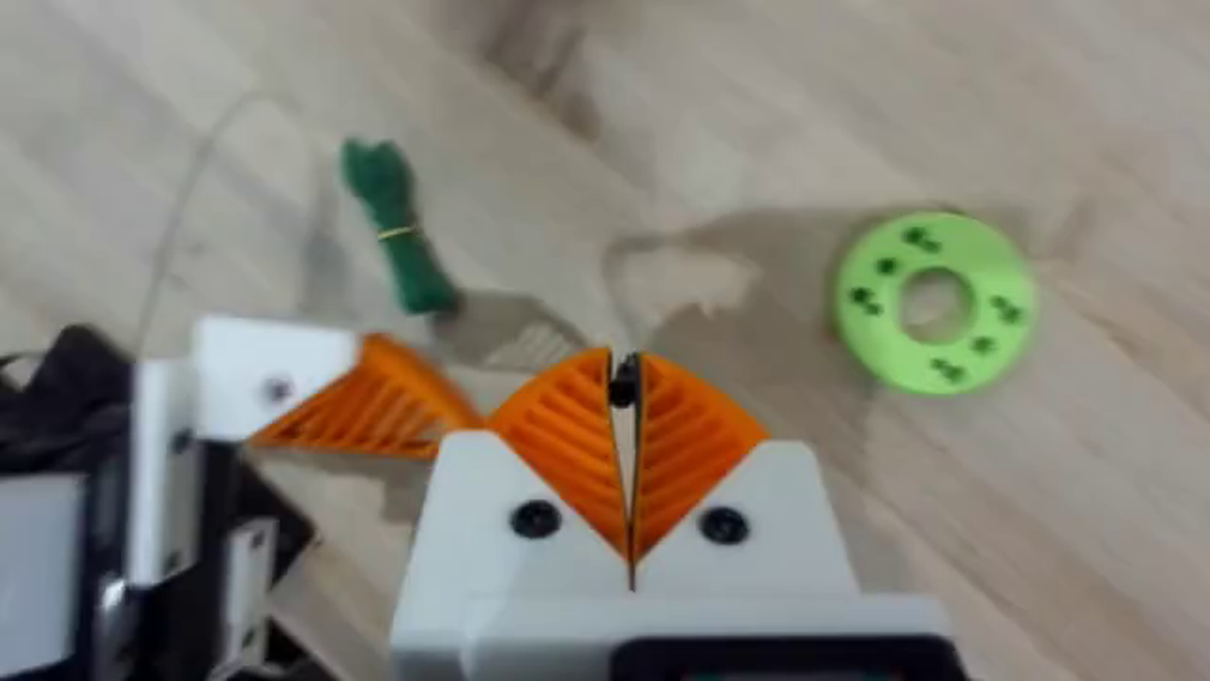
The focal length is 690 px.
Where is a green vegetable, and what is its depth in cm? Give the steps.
Position in the image: (397, 224)
Edges: (361, 138), (439, 313)
Size in the image = √((439 − 361)² + (313 − 138)²) = 192 px
Physical size ≈ 10.0 cm
Depth = focal length × physical size ÷ size in the image = 690 × 10.0 ÷ 192 = 35.9 cm
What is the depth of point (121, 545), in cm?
21.2
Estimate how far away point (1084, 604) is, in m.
0.357
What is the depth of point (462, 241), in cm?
38.8
